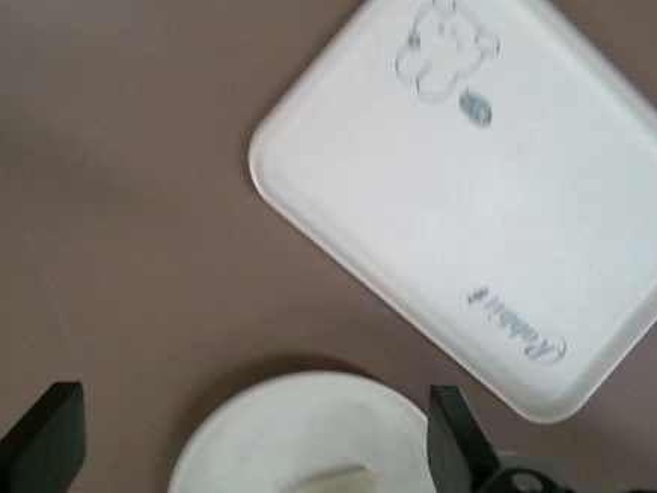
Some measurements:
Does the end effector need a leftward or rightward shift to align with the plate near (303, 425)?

From the hand's current position, the plate near (303, 425) is to the right.

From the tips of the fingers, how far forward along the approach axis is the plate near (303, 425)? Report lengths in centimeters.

Along where the gripper points, the separation between its tips and the plate near (303, 425) is 22.6 cm.

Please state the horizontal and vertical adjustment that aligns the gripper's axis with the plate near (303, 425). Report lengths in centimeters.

Aligning the claw with the plate near (303, 425) in the gripper's own frame takes 1.8 cm to the right and 11.4 cm down.

